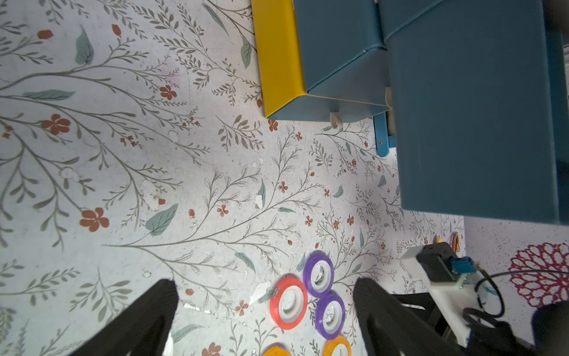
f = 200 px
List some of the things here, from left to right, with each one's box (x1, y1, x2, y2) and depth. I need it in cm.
- blue and yellow box: [252, 0, 389, 122], 20.0 cm
- red tape roll: [270, 277, 308, 330], 24.7 cm
- purple tape roll: [303, 252, 334, 298], 28.2 cm
- purple tape roll: [315, 293, 345, 340], 28.5 cm

